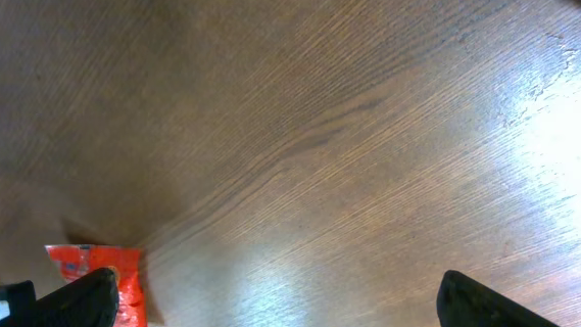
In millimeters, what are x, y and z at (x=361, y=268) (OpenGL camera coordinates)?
(71, -105, -333)

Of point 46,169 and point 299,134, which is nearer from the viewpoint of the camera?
point 299,134

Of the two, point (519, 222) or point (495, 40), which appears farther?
point (519, 222)

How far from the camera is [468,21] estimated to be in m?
0.23

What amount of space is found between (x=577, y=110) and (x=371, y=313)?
0.26 meters

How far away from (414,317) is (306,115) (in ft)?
0.79

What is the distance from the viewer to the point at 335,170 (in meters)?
0.29

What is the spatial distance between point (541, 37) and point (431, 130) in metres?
0.09

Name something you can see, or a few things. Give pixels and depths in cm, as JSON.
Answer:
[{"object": "packet", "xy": [132, 301], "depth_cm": 41.0}]

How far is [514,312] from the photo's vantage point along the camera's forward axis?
70 mm

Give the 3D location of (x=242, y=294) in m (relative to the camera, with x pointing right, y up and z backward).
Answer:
(-0.056, -0.152, -0.380)

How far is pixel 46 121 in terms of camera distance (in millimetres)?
329

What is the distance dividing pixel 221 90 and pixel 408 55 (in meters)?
0.15

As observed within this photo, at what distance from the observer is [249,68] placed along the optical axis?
0.887ft

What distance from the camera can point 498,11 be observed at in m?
0.23

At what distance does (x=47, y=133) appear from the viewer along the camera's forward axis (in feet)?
1.10

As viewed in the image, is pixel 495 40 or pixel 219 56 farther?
pixel 219 56

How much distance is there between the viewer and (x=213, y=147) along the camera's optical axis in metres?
0.31
